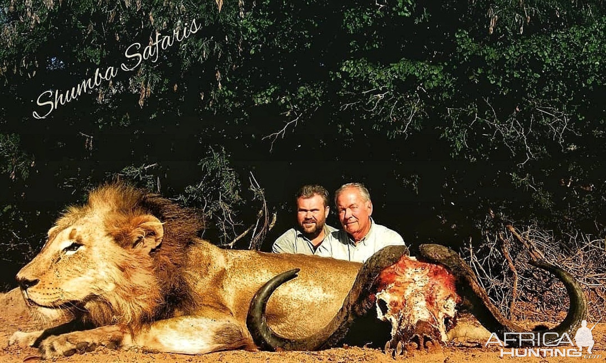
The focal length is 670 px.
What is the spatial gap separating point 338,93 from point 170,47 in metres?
2.46

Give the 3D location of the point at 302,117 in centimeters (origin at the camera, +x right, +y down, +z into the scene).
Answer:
(-1, -91, 948)

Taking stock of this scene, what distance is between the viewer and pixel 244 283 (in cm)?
514

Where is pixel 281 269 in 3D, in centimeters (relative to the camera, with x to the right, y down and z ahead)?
(-17, 69, 526)

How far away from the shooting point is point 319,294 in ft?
16.9

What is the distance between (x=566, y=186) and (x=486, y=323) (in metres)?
5.71

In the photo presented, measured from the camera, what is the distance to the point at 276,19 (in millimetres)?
9234

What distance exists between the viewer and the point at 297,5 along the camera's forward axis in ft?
30.1

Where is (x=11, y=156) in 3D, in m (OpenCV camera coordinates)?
(-4.26, -0.36, 9.75)

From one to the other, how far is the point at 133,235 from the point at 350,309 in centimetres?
170

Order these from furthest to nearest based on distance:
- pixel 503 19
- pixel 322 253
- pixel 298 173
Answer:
pixel 298 173
pixel 503 19
pixel 322 253

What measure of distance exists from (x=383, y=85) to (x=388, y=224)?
8.02ft

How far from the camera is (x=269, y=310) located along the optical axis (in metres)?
5.05

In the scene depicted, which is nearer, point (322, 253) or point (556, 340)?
point (556, 340)

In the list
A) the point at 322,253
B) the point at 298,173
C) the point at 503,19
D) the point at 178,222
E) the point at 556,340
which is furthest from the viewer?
the point at 298,173

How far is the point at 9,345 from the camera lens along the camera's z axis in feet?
17.5

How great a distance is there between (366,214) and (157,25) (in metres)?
4.48

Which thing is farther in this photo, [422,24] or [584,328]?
[422,24]

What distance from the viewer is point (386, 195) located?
32.4ft

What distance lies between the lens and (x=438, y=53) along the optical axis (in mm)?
8672

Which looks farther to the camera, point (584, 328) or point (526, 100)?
point (526, 100)

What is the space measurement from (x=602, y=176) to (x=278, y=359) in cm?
669

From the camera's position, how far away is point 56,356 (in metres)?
4.46
